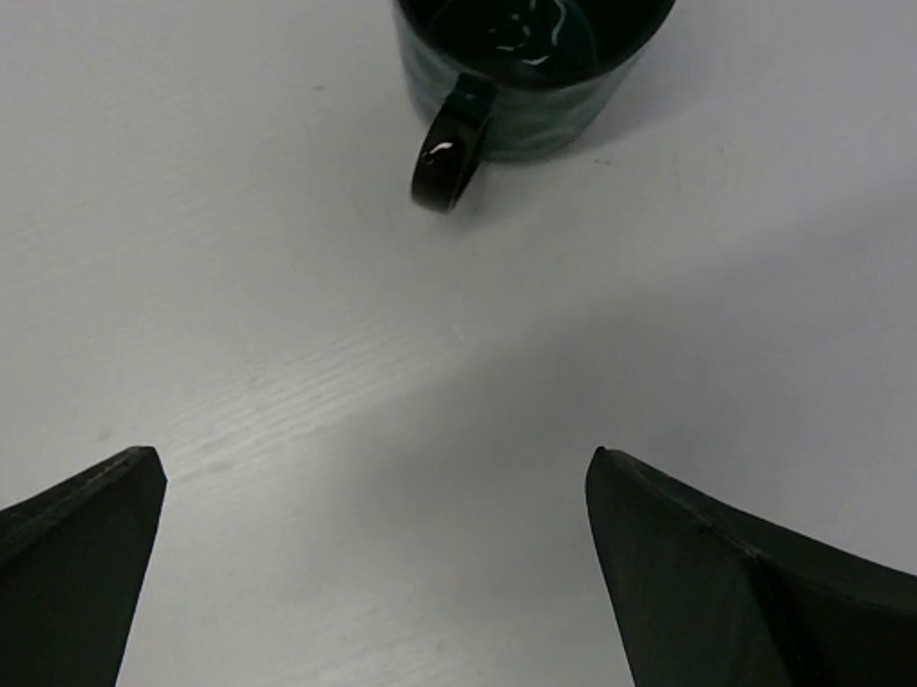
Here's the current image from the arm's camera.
Is the gripper more to the left than the dark mug @ (523, 28) is?
Yep

